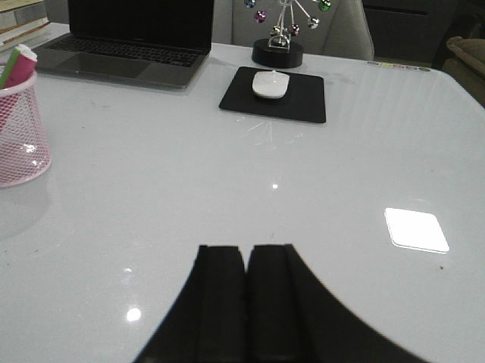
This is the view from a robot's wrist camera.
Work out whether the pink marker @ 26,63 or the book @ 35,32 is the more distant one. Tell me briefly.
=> The more distant is the book.
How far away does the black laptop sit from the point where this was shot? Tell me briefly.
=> That's 77.8 cm.
